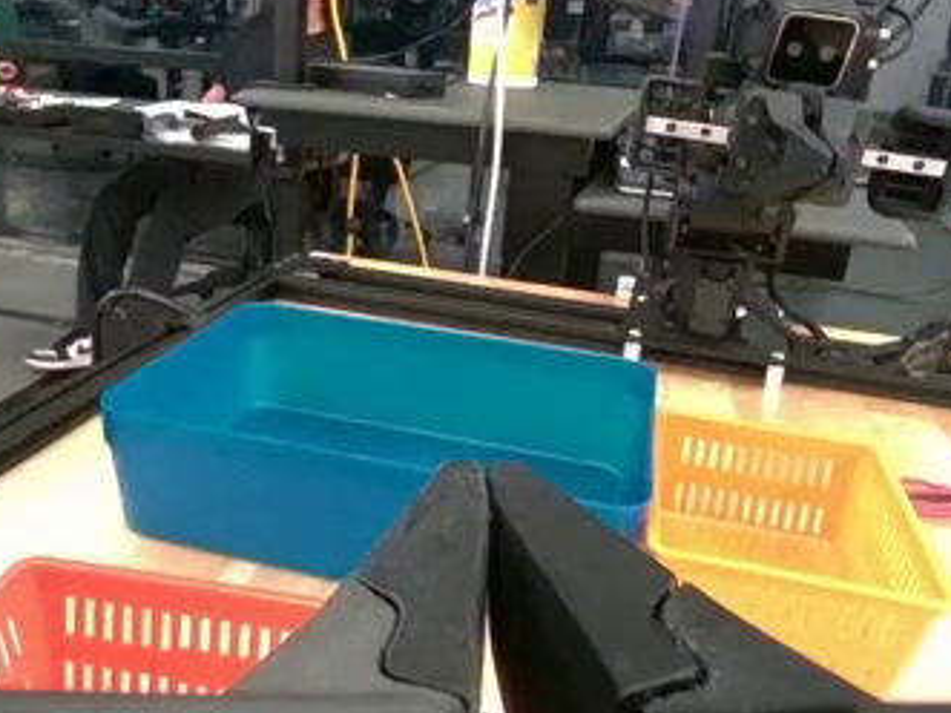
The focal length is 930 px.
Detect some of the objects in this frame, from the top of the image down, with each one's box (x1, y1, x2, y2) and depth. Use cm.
1. black desk: [236, 83, 638, 282]; 102.1 cm
2. blue plastic bin: [103, 305, 655, 578]; 55.6 cm

